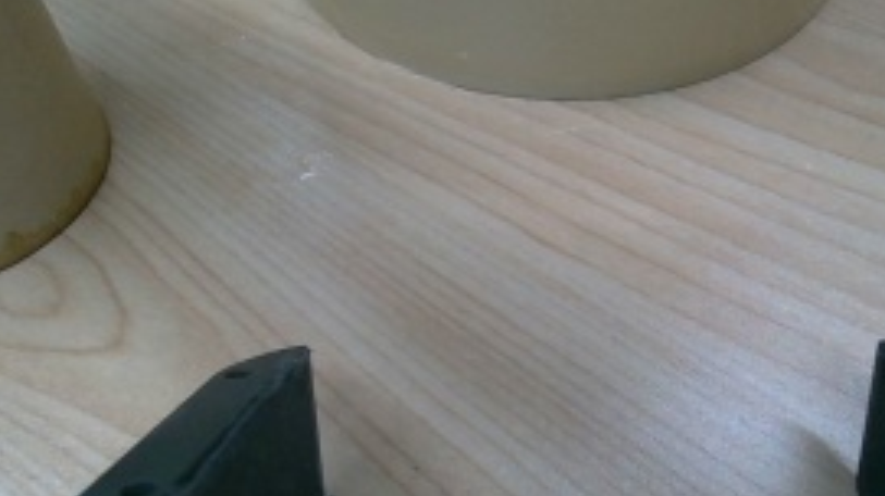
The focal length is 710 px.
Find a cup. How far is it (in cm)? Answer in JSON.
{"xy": [520, 17], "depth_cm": 12.5}
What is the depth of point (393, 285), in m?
0.119
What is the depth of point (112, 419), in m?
0.107
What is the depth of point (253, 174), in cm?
13.0
